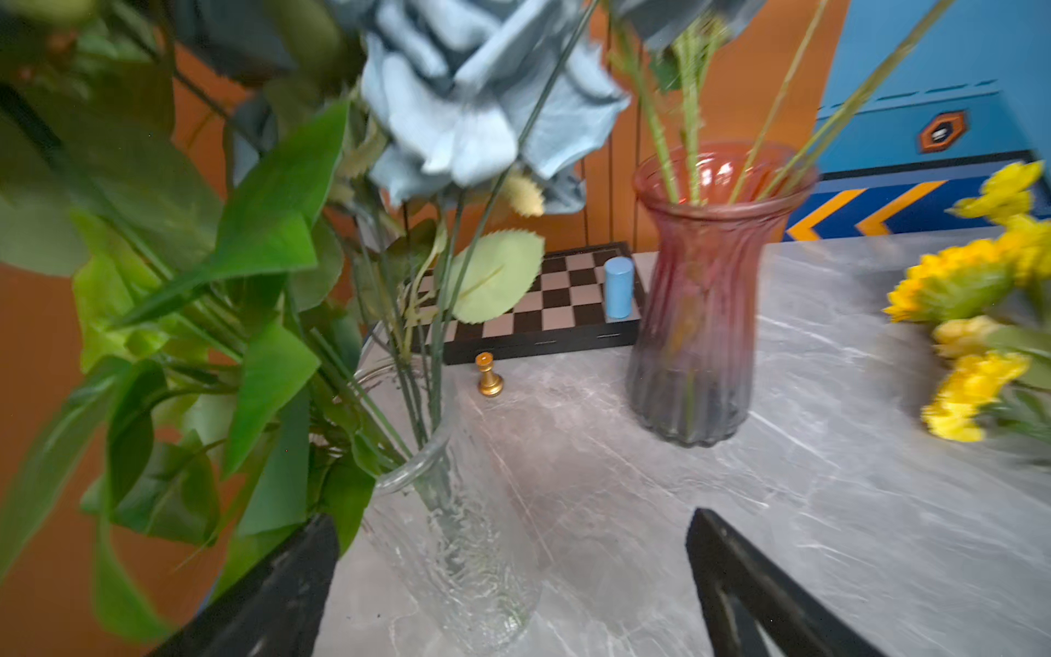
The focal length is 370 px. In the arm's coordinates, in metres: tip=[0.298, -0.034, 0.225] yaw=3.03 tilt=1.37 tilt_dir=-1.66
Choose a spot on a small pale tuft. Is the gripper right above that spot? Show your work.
Small pale tuft: at (523, 196)
Where the gripper would land: below the image
Gap right in the image ≈ 0.011 m
Gap up in the image ≈ 0.090 m
Image right, in the arm's axes = (cos(yaw), sin(yaw)) = (cos(3.03), sin(3.03)) = (-0.994, 0.111)
Image up, in the arm's axes = (-sin(yaw), cos(yaw)) = (-0.111, -0.994)
Move = gap right * image right + gap up * image up = 0.011 * (-0.994, 0.111) + 0.090 * (-0.111, -0.994) = (-0.021, -0.088) m
Target = tip + move = (0.298, -0.034) + (-0.021, -0.088) = (0.277, -0.122) m
Distance to move = sqrt((-0.021)^2 + (-0.088)^2) = 0.090 m
Lined up (within 0.02 m)? 0.090 >= 0.02, so no
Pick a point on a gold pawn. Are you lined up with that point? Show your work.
Gold pawn: at (489, 375)
Where the gripper would land: below the image
Gap right in the image ≈ -0.056 m
Gap up in the image ≈ 0.238 m
Image right, in the arm's axes = (cos(yaw), sin(yaw)) = (cos(3.03), sin(3.03)) = (-0.994, 0.111)
Image up, in the arm's axes = (-sin(yaw), cos(yaw)) = (-0.111, -0.994)
Move = gap right * image right + gap up * image up = -0.056 * (-0.994, 0.111) + 0.238 * (-0.111, -0.994) = (0.029, -0.243) m
Target = tip + move = (0.298, -0.034) + (0.029, -0.243) = (0.327, -0.277) m
Distance to move = sqrt(0.029^2 + (-0.243)^2) = 0.245 m
Lined up (within 0.02 m)? 0.245 >= 0.02, so no
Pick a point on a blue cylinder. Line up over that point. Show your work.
Blue cylinder: at (617, 288)
Where the gripper would land: below the image
Gap right in the image ≈ 0.091 m
Gap up in the image ≈ 0.278 m
Image right, in the arm's axes = (cos(yaw), sin(yaw)) = (cos(3.03), sin(3.03)) = (-0.994, 0.111)
Image up, in the arm's axes = (-sin(yaw), cos(yaw)) = (-0.111, -0.994)
Move = gap right * image right + gap up * image up = 0.091 * (-0.994, 0.111) + 0.278 * (-0.111, -0.994) = (-0.121, -0.266) m
Target = tip + move = (0.298, -0.034) + (-0.121, -0.266) = (0.177, -0.300) m
Distance to move = sqrt((-0.121)^2 + (-0.266)^2) = 0.292 m
Lined up before moving (within 0.02 m)? 0.292 >= 0.02, so no
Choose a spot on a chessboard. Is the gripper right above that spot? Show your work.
Chessboard: at (568, 307)
Where the gripper would land: below the image
Gap right in the image ≈ 0.041 m
Gap up in the image ≈ 0.308 m
Image right, in the arm's axes = (cos(yaw), sin(yaw)) = (cos(3.03), sin(3.03)) = (-0.994, 0.111)
Image up, in the arm's axes = (-sin(yaw), cos(yaw)) = (-0.111, -0.994)
Move = gap right * image right + gap up * image up = 0.041 * (-0.994, 0.111) + 0.308 * (-0.111, -0.994) = (-0.075, -0.302) m
Target = tip + move = (0.298, -0.034) + (-0.075, -0.302) = (0.223, -0.336) m
Distance to move = sqrt((-0.075)^2 + (-0.302)^2) = 0.311 m
Lined up (within 0.02 m)? 0.311 >= 0.02, so no
